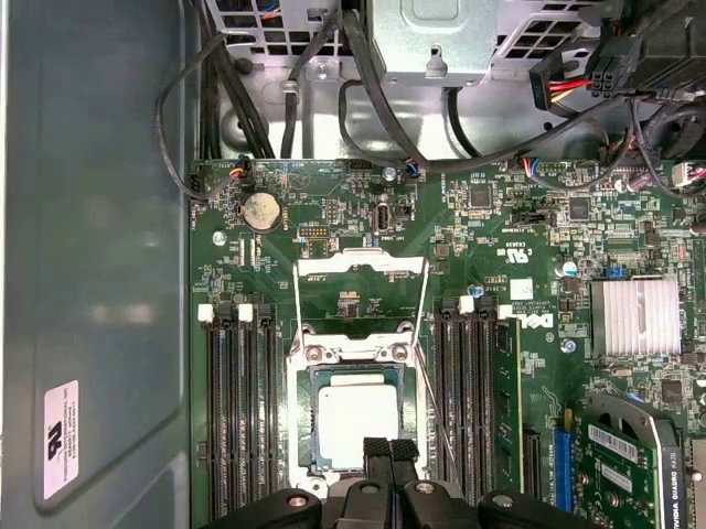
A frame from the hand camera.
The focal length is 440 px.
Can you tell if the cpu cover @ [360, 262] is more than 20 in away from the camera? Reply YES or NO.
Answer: NO
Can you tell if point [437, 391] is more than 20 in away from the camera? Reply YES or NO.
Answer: NO
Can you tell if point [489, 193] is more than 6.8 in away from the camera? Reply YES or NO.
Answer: YES
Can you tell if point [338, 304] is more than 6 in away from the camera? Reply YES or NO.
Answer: YES
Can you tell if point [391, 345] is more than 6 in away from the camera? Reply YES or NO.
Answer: YES
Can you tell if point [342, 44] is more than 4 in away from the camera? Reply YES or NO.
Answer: YES
